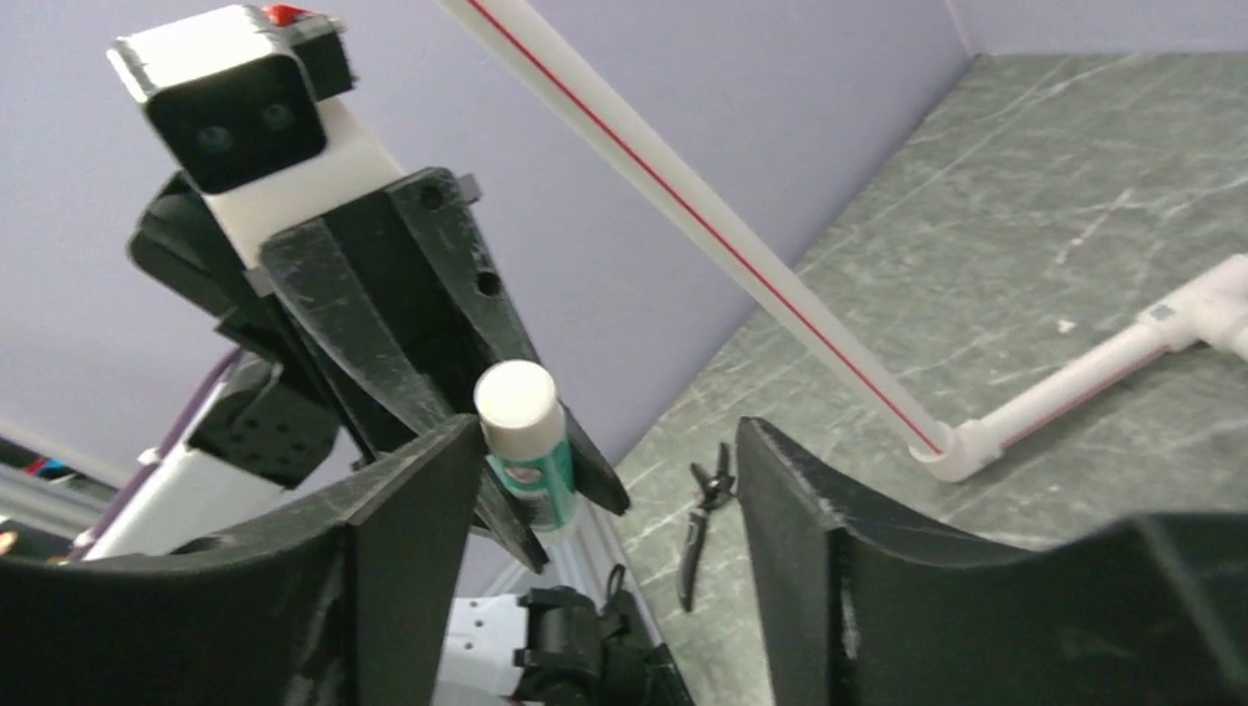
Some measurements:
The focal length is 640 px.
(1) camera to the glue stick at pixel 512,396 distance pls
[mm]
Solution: 143 millimetres
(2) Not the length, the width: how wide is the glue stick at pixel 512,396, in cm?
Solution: 2 centimetres
